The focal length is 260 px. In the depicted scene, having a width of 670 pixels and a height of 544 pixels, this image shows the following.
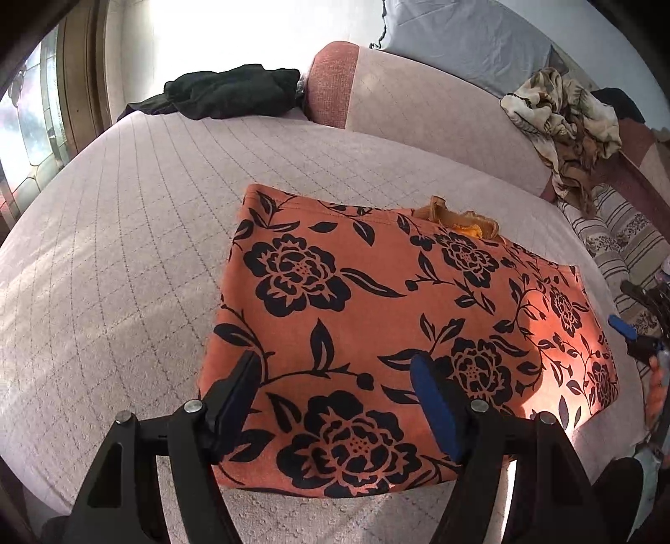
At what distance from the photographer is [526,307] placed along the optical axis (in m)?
0.214

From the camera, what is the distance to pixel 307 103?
0.488 meters

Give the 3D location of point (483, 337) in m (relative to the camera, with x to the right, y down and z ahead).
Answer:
(0.120, 0.041, 0.182)

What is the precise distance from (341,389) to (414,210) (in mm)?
226

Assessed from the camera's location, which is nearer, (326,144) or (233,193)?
(233,193)

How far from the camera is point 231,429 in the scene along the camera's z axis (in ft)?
0.242

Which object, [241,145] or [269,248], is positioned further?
[241,145]

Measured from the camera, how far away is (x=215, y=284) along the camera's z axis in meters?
0.191

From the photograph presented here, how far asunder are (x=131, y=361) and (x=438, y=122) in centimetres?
67.8

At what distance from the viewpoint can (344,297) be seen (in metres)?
0.179

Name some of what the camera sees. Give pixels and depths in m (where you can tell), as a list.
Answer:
- grey pillow [460,37]
- crumpled brown-and-cream cloth [565,125]
- pale quilted bed cover [125,234]: 0.200 m
- dark garment [235,90]: 0.359 m
- pink bolster [418,109]: 0.462 m

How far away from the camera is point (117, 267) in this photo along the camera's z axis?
17.6 centimetres

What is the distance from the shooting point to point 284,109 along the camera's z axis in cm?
42.5

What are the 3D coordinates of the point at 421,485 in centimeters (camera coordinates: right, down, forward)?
(5.0, 11.4, 11.0)

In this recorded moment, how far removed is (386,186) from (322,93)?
332mm

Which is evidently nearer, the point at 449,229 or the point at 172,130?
the point at 449,229

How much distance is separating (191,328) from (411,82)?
0.630 m

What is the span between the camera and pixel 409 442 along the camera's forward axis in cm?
12.6
